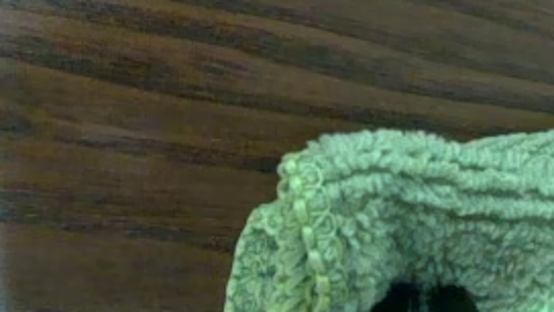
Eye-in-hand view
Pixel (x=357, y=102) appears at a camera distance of 8.9 centimetres.
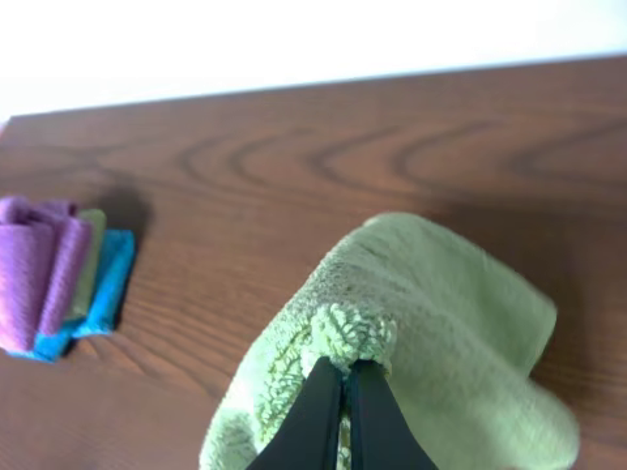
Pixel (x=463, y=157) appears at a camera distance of 36.0 centimetres.
